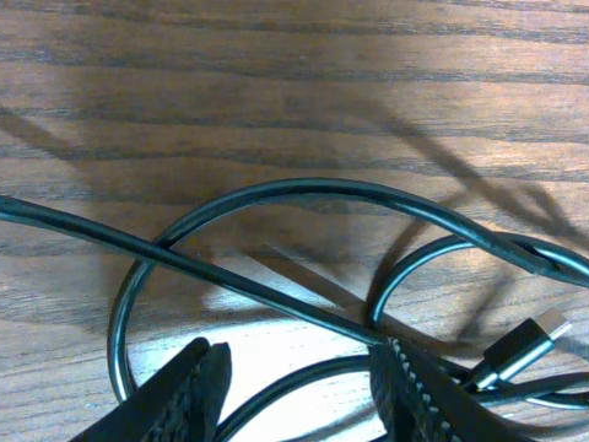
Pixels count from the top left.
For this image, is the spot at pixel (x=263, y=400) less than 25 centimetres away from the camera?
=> Yes
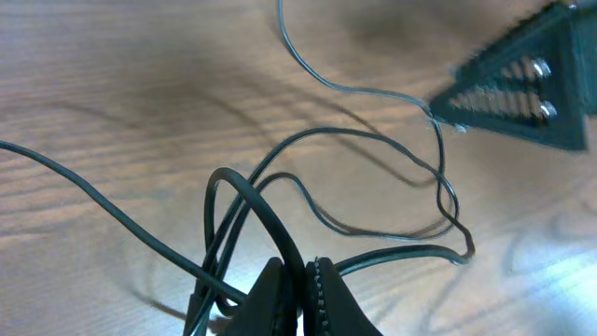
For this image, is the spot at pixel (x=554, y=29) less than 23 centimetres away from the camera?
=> Yes
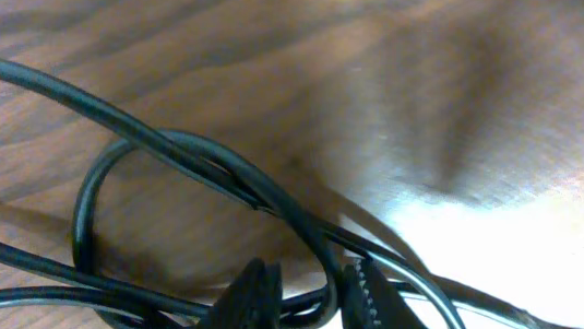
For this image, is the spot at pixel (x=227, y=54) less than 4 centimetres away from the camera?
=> No
